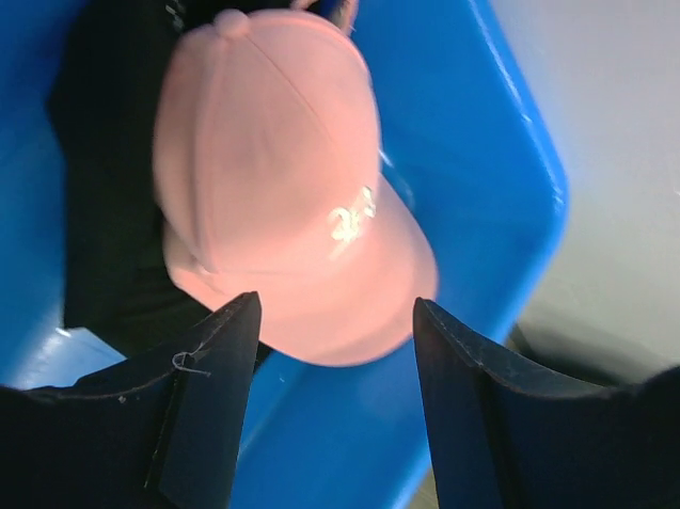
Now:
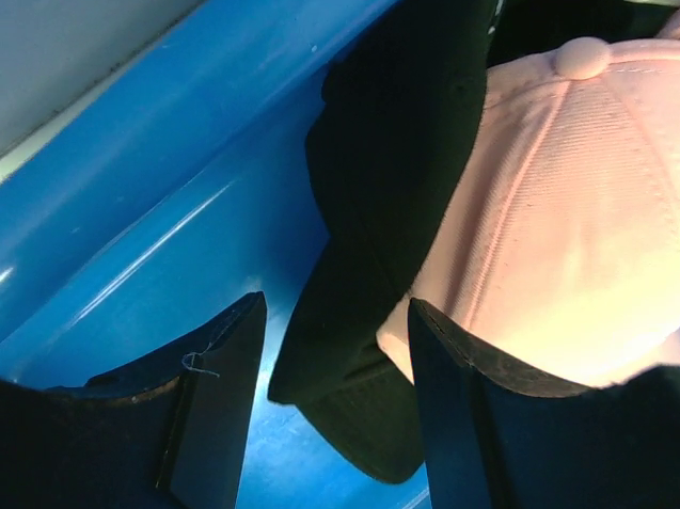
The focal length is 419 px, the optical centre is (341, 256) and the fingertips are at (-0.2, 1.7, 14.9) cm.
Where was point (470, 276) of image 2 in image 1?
[200, 197]
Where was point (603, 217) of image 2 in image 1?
[271, 125]
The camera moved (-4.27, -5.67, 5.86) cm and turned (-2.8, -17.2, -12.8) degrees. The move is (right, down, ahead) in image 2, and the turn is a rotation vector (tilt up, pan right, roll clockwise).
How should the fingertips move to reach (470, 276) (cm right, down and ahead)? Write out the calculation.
Same point in image 1: (200, 197)
Lens distortion: small
Corrected for the turn = (200, 197) rotated by (2.8, 17.2, 12.8) degrees = (347, 164)
Shift in x = 347 - 470 = -123 px
Pixels from centre = 347 - 341 = 6 px
Depth = (focal length * move right - pixels from centre * move ahead) / shift = (419 * (-4.27) - 6 * 5.86) / (-123) = (-1789.13 - 35.16) / (-123) = -1824.29 / (-123) = 14.8 cm
Right of the camera = (x - centre x) * depth / focal length = (470 - 341) * 14.8 / 419 = 4.6 cm
Down from the camera = (y - centre y) * depth / focal length = (276 - 256) * 14.8 / 419 = 0.7 cm
Offset = (right, down, depth) - fingertips = (4.6, 0.7, 14.8) - (-0.2, 1.7, 14.9) = (4.8, -1.0, -0.1) cm
Would the fingertips close on that exact spot? maybe
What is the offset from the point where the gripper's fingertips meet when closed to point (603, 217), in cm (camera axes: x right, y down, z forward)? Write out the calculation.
Same point in image 1: (271, 125)
Lens distortion: small
Corrected for the turn = (271, 125) rotated by (2.8, 17.2, 12.8) degrees = (431, 103)
Shift in x = 431 - 603 = -172 px
Pixels from centre = 431 - 341 = 90 px
Depth = (focal length * move right - pixels from centre * move ahead) / shift = (419 * (-4.27) - 90 * 5.86) / (-172) = (-1789.13 - 527.4) / (-172) = -2316.53 / (-172) = 13.5 cm
Right of the camera ~ 8.6 cm
Down from the camera ~ -1.3 cm
Offset = (right, down, depth) - fingertips = (8.6, -1.3, 13.5) - (-0.2, 1.7, 14.9) = (8.8, -3.0, -1.4) cm
Would the fingertips close on that exact spot? no
